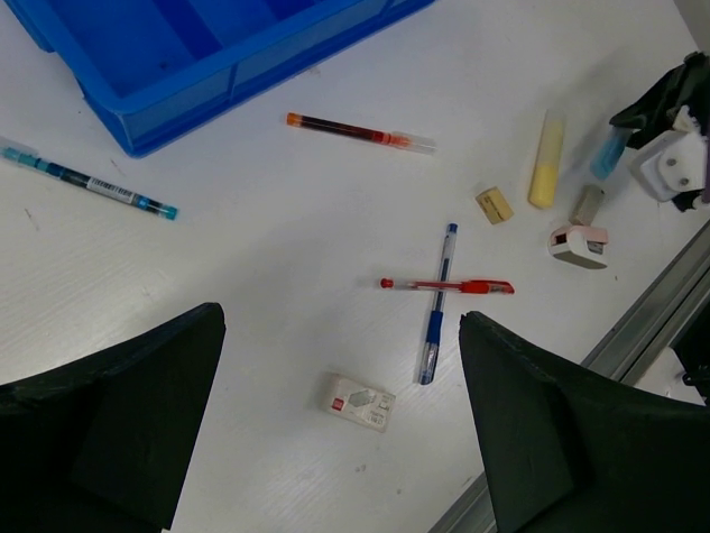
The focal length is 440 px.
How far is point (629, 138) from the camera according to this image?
18.20 inches

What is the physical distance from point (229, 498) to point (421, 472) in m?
0.158

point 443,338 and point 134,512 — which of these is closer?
point 134,512

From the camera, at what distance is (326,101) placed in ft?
1.265

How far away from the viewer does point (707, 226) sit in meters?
0.568

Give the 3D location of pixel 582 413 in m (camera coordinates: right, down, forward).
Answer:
(0.036, 0.023, 0.069)

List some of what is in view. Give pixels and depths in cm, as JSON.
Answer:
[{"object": "boxed eraser", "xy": [359, 402], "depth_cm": 34.5}, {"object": "teal pen", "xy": [89, 182], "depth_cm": 30.1}, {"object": "blue pen", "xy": [438, 305], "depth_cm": 39.5}, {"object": "red pen", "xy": [446, 284], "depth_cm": 39.8}, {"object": "pinkish eraser", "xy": [580, 247], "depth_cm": 43.9}]

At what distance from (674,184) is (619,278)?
185 mm

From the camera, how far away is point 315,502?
0.337 metres

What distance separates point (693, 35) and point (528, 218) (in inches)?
17.01

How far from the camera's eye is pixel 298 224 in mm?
361

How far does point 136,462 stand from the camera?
94 mm

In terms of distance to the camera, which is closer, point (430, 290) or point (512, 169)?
point (430, 290)

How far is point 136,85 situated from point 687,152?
16.21 inches

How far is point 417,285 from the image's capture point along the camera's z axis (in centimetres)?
39.0

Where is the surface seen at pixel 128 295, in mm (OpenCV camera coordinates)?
(-159, 20, 308)

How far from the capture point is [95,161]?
312mm

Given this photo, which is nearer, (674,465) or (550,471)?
(674,465)
